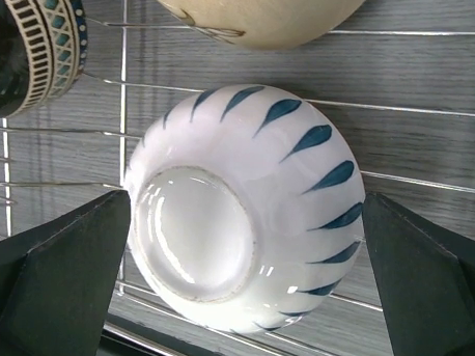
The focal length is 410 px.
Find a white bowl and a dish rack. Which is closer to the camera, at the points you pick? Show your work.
White bowl: pixel (244, 184), depth ≈ 15.2 cm
Dish rack: pixel (435, 88), depth ≈ 18.4 cm
Depths: 15.2 < 18.4
Closer: white bowl
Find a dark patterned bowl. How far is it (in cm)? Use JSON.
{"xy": [2, 23], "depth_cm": 17.1}
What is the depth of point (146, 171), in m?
0.16
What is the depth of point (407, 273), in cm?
10.8
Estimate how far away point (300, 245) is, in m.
0.15
